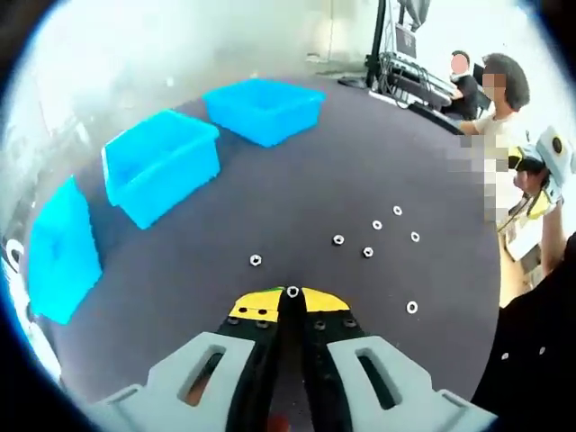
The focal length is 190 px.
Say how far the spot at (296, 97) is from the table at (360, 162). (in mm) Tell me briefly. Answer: The distance from the spot at (296, 97) to the table at (360, 162) is 150 millimetres.
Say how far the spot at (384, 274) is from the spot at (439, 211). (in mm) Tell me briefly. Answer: The distance from the spot at (384, 274) to the spot at (439, 211) is 123 millimetres.
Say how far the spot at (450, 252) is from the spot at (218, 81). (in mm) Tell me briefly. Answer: The distance from the spot at (450, 252) to the spot at (218, 81) is 623 millimetres.
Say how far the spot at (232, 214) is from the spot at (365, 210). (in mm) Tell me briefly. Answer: The distance from the spot at (232, 214) to the spot at (365, 210) is 122 millimetres.
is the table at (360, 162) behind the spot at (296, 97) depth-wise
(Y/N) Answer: N.
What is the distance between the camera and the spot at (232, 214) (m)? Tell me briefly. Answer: From where the picture was taken, the spot at (232, 214) is about 0.160 metres away.
